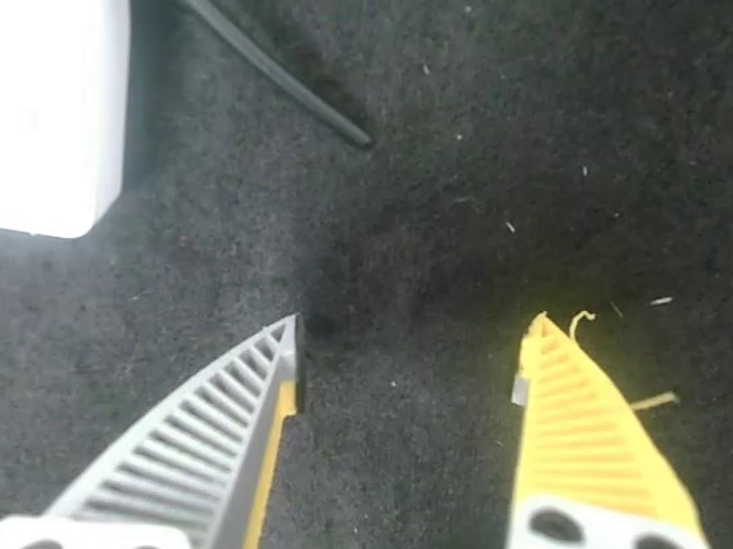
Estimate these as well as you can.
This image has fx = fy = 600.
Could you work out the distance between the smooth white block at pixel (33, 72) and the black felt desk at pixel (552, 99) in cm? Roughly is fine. 9 cm
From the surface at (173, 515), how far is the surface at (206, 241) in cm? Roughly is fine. 6 cm
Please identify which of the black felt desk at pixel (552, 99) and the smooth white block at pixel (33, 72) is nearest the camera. The smooth white block
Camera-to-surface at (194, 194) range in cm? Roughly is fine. 12 cm
